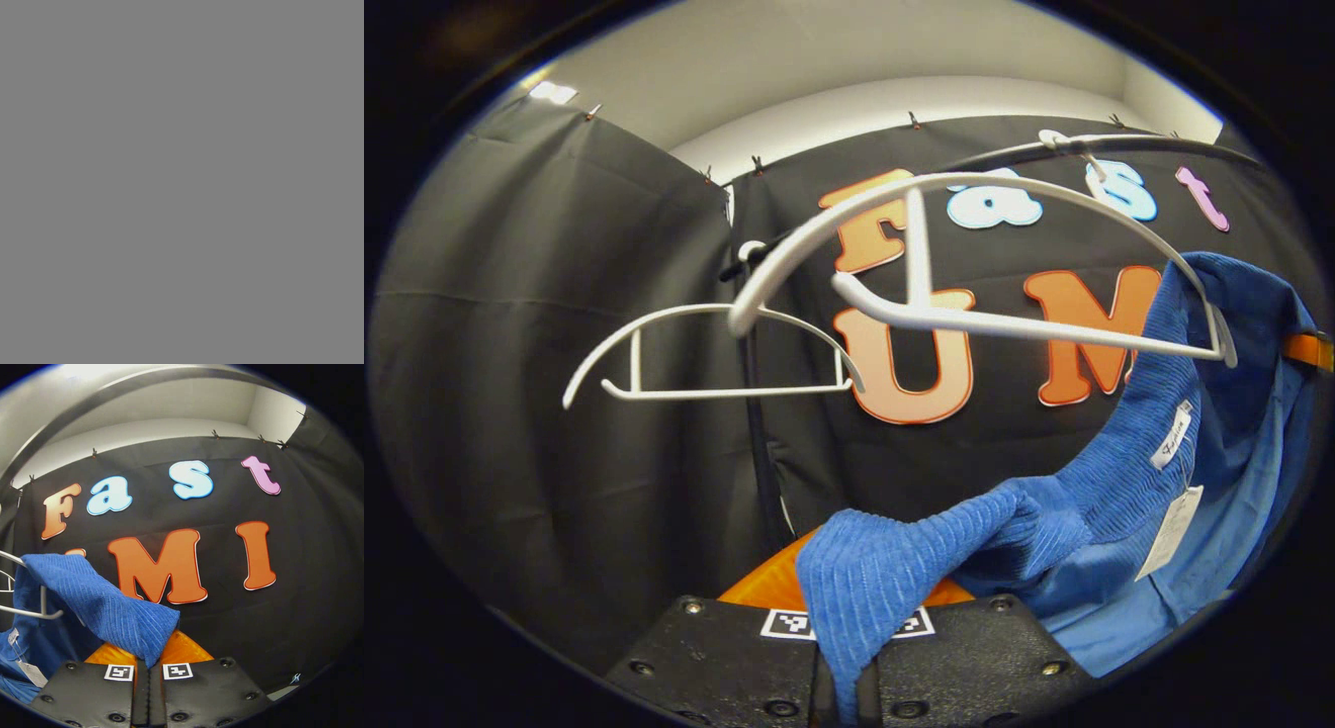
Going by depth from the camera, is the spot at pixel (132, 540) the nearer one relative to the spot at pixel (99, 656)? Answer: no
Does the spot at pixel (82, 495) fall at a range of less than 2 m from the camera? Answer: yes
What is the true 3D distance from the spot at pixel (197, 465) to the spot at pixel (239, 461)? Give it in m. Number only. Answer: 0.270
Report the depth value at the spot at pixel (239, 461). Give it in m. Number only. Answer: 0.813
